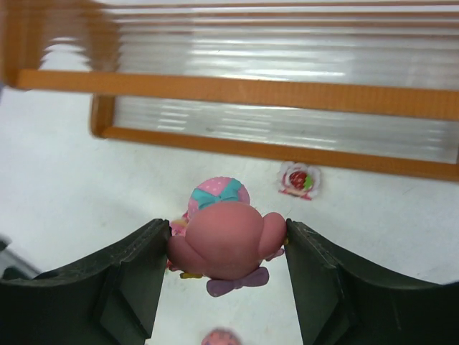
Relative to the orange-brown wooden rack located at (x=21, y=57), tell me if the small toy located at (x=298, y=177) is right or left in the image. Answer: right
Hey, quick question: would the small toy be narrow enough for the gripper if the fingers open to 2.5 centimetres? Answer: no
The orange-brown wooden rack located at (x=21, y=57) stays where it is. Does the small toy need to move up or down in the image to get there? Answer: up
